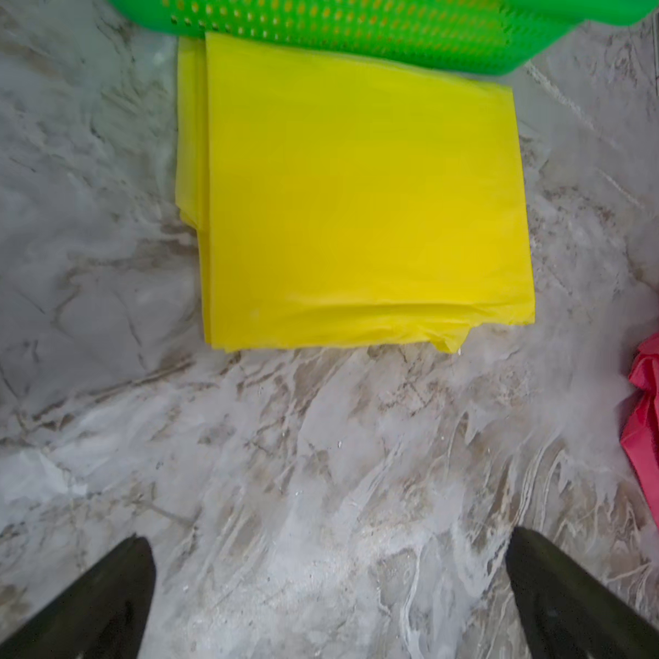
**Question:** Hey, is the folded plain-yellow plastic raincoat at (358, 194) within 15 centimeters of your fingertips right now? Answer yes or no.
**Answer:** no

